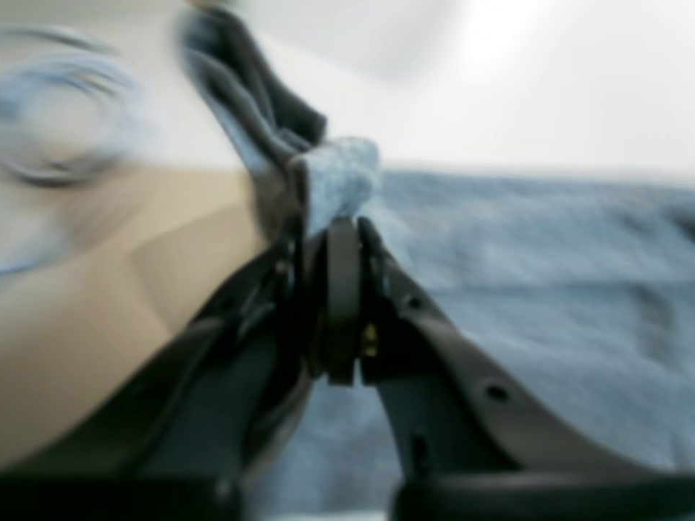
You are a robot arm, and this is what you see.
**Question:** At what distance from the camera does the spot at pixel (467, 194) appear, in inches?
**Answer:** 9.8 inches, roughly.

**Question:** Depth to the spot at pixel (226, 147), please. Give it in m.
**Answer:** About 0.248 metres from the camera.

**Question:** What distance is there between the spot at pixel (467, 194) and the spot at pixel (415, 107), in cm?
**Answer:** Approximately 7.1 centimetres.

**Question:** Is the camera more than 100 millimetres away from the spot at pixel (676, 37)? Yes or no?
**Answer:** Yes.

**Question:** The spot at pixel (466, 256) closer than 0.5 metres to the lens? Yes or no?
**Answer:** Yes.

